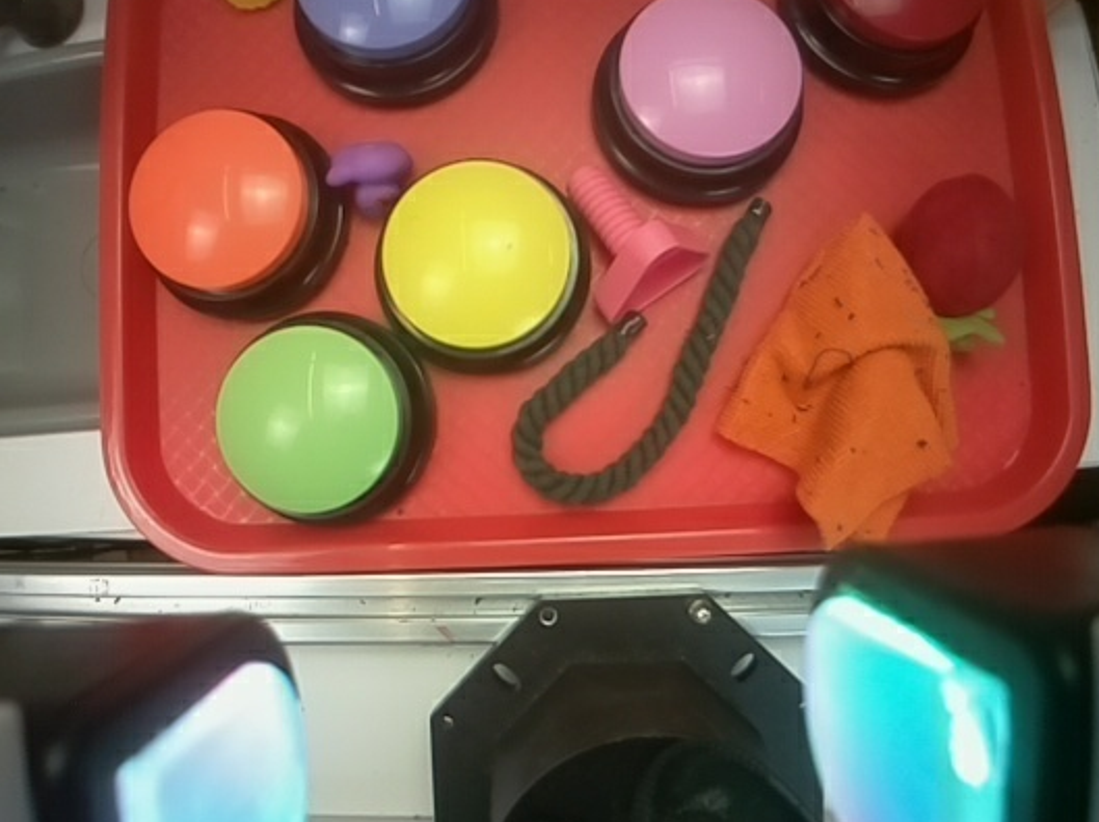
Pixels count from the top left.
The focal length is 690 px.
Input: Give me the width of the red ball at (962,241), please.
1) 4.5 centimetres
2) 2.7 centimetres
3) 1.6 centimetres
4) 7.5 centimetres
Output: 1) 4.5 centimetres
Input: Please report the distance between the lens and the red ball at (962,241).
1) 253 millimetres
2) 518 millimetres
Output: 1) 253 millimetres
